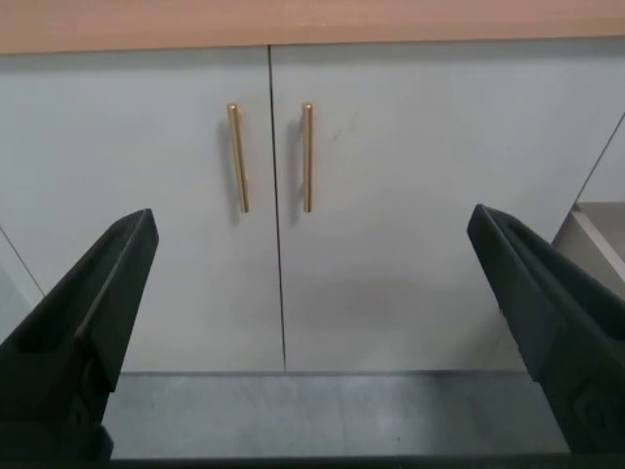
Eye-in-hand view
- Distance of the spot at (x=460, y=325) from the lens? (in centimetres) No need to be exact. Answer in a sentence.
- The spot at (x=460, y=325) lies at roughly 77 cm from the camera.
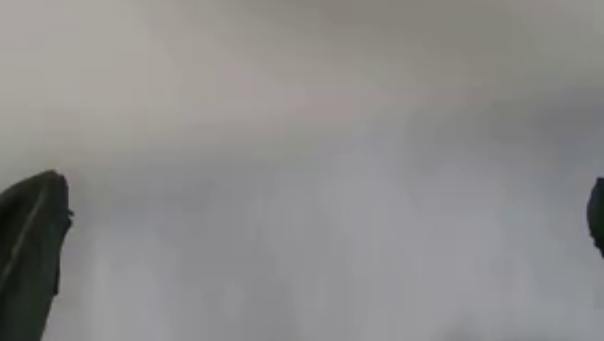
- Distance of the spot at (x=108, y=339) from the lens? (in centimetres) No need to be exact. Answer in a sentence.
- The spot at (x=108, y=339) lies at roughly 90 cm from the camera.
